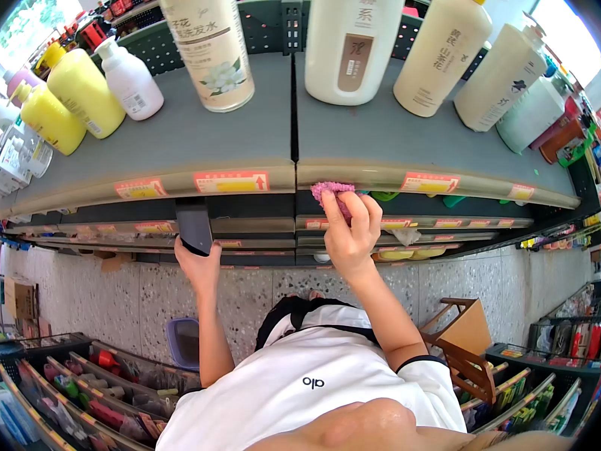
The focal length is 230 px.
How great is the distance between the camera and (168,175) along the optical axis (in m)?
0.261

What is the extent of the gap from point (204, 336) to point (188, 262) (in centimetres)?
15.3

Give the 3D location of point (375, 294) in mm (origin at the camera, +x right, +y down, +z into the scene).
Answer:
(120, 108, 340)

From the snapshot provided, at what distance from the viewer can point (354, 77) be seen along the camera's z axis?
0.232 m

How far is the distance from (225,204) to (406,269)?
139.4 cm

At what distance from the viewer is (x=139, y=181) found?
0.857ft

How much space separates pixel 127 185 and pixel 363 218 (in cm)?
32.7

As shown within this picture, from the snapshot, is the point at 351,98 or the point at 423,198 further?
the point at 423,198

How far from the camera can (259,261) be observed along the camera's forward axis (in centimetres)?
125.1

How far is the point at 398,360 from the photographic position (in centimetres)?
34.6

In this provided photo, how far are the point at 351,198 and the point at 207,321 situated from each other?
351 millimetres

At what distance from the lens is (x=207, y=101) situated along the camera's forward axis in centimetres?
27.3

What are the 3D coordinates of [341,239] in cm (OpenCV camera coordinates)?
(5.0, 1.7, 27.9)

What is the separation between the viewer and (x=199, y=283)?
1.331 feet

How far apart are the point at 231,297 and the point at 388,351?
4.013ft

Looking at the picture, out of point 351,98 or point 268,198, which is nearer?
point 351,98

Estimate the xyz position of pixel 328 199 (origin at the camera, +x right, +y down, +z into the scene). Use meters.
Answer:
(0.034, -0.032, 0.278)

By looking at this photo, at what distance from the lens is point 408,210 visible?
506 mm

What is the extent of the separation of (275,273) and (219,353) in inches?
41.68

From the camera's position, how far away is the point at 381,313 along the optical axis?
343mm
